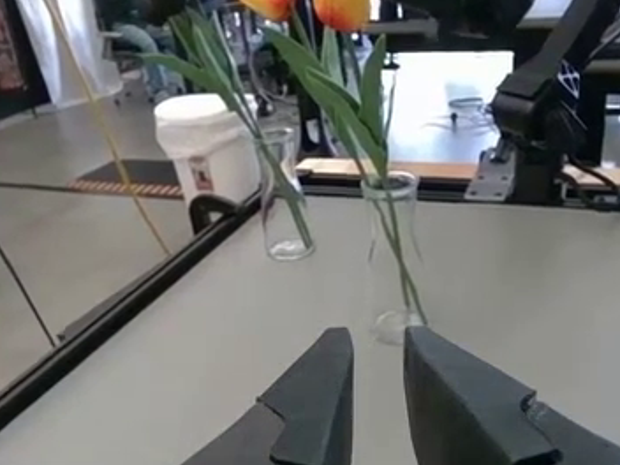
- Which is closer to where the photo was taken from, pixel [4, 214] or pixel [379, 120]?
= pixel [379, 120]
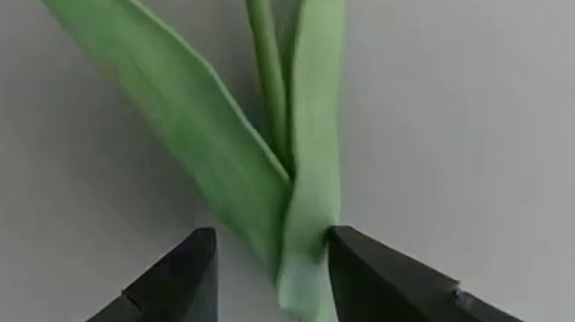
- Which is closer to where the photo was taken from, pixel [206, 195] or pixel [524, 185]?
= pixel [206, 195]
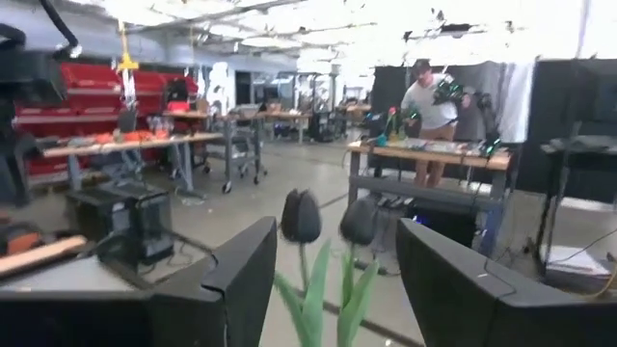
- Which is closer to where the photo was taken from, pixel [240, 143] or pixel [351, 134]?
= pixel [240, 143]
